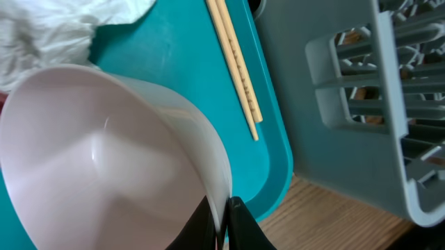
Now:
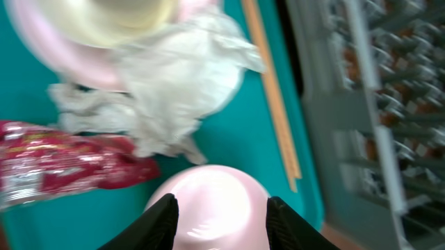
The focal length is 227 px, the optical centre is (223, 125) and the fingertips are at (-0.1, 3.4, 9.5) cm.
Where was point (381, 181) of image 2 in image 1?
[379, 97]
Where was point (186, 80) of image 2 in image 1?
out of view
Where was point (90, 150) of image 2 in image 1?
out of view
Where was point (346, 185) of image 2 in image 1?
[324, 117]
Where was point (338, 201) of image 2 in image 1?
[312, 143]
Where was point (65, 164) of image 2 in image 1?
out of view
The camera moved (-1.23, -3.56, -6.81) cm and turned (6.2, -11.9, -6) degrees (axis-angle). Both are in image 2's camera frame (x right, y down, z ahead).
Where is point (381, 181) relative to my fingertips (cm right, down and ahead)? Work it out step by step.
In image 1: (379, 97)
Lens distortion: small
With the camera's turn undone = (379, 97) rotated by (-6.2, 11.9, 6) degrees = (462, 141)
Disparity in x = 462 - 381 = 81 px
Pixels from centre = 462 - 223 = 239 px
Depth = (focal length * move right - pixels from centre * move ahead) / disparity = (227 * (-1.23) - 239 * (-6.81)) / 81 = (-279.21 - (-1627.59)) / 81 = 1348.38 / 81 = 16.6 cm
Right of the camera ≈ 11.7 cm
Down from the camera ≈ 4.2 cm
From the fingertips = (right, down, depth) - fingertips = (11.7, 4.2, 16.6) - (-0.1, 3.4, 9.5) = (11.8, 0.8, 7.1) cm
If I closed now, would that point be between the fingertips? no
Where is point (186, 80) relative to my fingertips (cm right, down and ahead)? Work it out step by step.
In image 1: out of view, so can't triangulate
Depth ≈ 20.0 cm
Right of the camera = (x - centre x) * depth / focal length = (186 - 223) * 20.0 / 227 = -3.3 cm
Down from the camera = (y - centre y) * depth / focal length = (80 - 125) * 20.0 / 227 = -4.0 cm
From the fingertips = (right, down, depth) - fingertips = (-3.3, -4.0, 20.0) - (-0.1, 3.4, 9.5) = (-3.2, -7.4, 10.5) cm
If I closed now, would that point be between the fingertips? no
